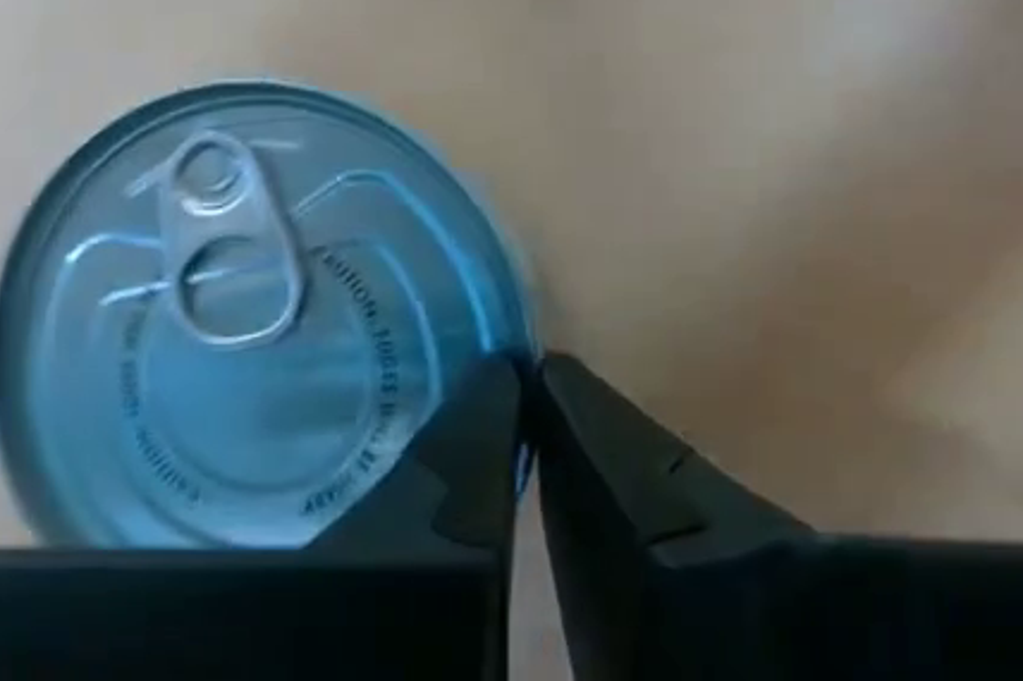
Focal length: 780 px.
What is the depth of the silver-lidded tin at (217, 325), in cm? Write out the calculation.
True size ≈ 8.1 cm
Opposite edges: (17, 491), (426, 153)
Size in pixels = √((426 - 17)² + (491 - 153)²) = 531 px
Depth = focal length · true size / size in pixels = 780 · 8.1 / 531 = 11.9 cm
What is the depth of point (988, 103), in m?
0.103
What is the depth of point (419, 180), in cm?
10.8
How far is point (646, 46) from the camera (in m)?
0.111
